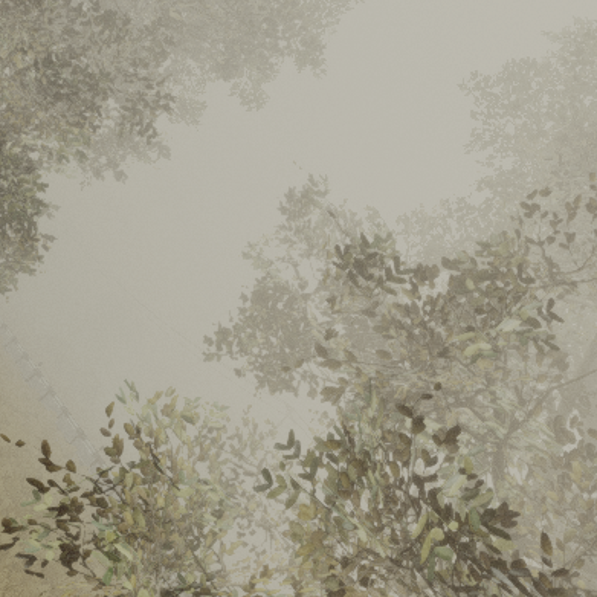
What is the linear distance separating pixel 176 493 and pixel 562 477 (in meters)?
4.79

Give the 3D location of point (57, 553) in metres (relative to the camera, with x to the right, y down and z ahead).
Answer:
(-5.67, 5.88, 11.33)

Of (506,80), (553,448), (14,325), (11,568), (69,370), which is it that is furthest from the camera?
(69,370)

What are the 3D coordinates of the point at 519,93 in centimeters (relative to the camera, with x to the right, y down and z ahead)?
(540, -514, 1248)

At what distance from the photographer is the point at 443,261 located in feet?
21.5

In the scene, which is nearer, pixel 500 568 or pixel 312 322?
pixel 500 568

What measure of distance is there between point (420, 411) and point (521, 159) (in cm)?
773

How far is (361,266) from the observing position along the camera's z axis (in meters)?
5.66

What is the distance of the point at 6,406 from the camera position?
16541mm

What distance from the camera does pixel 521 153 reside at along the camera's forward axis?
12.0m

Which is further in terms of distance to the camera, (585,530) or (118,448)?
(585,530)

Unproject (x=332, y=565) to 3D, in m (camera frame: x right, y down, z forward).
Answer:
(0.27, 2.50, 4.97)

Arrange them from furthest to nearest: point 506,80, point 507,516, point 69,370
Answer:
point 69,370
point 506,80
point 507,516

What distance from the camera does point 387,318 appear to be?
6717 millimetres

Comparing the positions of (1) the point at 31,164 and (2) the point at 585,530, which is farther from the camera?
(1) the point at 31,164

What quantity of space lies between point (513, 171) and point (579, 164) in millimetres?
3078

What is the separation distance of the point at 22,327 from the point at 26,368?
95.3ft

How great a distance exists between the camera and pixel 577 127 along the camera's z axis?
1004 cm

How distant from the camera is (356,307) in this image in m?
7.84

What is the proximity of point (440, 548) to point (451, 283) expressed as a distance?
98.9 inches

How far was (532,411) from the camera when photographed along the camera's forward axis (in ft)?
23.7

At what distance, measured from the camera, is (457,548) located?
4.54m
